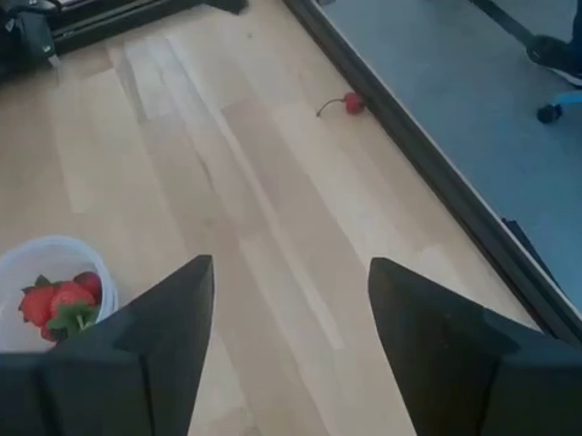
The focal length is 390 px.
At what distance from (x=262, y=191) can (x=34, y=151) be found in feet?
0.887

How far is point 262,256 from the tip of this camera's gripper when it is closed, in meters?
0.254

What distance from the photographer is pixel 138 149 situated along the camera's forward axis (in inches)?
16.56

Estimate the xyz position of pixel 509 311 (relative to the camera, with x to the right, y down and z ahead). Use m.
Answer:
(0.180, 0.078, 0.338)

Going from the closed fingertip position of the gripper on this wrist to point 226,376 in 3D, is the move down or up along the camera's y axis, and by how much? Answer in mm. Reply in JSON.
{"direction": "down", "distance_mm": 111}

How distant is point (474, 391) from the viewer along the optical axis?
0.066 m

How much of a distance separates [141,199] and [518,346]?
381 millimetres

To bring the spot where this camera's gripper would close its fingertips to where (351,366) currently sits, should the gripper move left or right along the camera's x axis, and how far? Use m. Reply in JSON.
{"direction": "right", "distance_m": 0.046}

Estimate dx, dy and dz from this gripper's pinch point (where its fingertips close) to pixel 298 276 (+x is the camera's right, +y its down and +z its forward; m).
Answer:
(0.005, 0.035, 0.243)

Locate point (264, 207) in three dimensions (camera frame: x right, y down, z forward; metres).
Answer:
(-0.027, -0.010, 0.386)

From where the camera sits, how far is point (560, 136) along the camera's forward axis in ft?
4.653

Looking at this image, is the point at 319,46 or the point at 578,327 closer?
the point at 578,327

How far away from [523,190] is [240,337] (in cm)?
128.9

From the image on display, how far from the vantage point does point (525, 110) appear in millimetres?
1478

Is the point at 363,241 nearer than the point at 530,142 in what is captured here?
Yes

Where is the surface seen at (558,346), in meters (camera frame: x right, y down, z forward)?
(0.042, 0.020, 0.065)

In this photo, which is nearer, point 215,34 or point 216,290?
point 216,290

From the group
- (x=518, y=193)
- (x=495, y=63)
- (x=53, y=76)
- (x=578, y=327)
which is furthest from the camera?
(x=495, y=63)

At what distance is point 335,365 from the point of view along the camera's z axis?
318mm

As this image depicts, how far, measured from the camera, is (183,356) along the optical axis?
0.245 feet

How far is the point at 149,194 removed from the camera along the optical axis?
39.5 centimetres

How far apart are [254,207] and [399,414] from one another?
0.215 meters

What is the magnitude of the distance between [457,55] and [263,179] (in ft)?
5.067

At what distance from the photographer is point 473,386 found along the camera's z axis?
2.63 inches

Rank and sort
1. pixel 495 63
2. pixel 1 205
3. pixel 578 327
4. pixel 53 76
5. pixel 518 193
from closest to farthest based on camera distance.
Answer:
pixel 578 327, pixel 1 205, pixel 53 76, pixel 518 193, pixel 495 63

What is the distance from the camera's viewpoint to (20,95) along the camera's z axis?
45.9 centimetres

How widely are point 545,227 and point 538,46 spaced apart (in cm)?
75.7
